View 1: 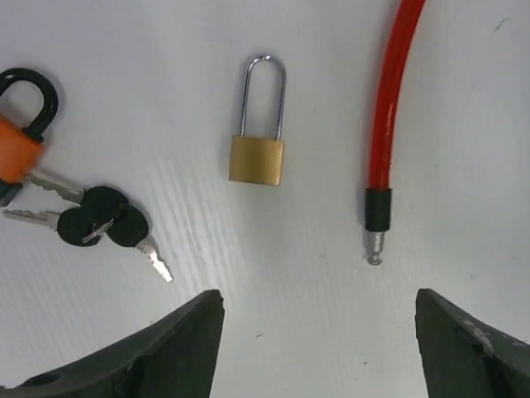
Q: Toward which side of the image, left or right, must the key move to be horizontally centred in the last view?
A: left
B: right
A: B
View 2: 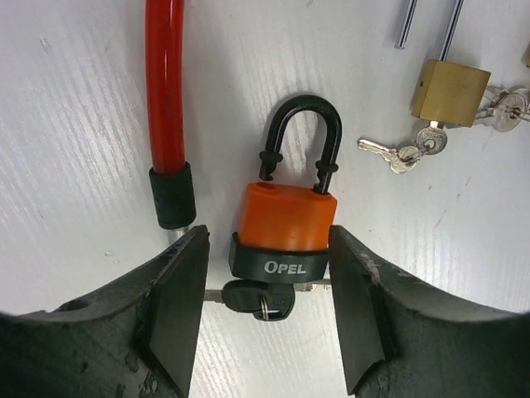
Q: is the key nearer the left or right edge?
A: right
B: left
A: A
